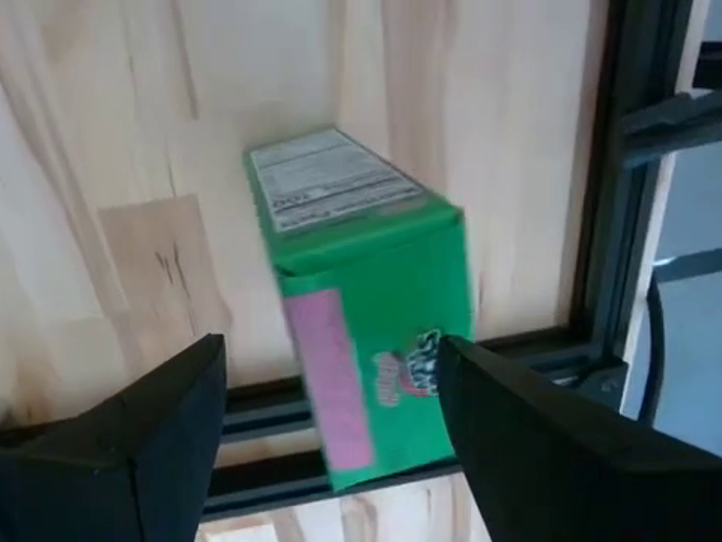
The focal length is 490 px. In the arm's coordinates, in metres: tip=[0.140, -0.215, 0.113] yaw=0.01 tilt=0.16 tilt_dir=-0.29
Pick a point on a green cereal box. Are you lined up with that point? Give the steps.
Green cereal box: pixel (382, 347)
Spot straight below the gripper: (328, 338)
Error right in the image ≈ 0.014 m
Error up in the image ≈ -0.004 m
Image right, in the arm's axes = (cos(yaw), sin(yaw)) = (cos(0.01), sin(0.01)) = (1.000, 0.010)
Image up, in the arm's axes = (-sin(yaw), cos(yaw)) = (-0.010, 1.000)
Move = error right * image right + error up * image up = 0.014 * (1.000, 0.010) + (-0.004) * (-0.010, 1.000) = (0.014, -0.004) m
Target = tip + move = (0.140, -0.215) + (0.014, -0.004) = (0.154, -0.219) m
Distance to move = sqrt(0.014^2 + (-0.004)^2) = 0.015 m
Lined up (within 0.02 m)? 0.015 < 0.02, so yes
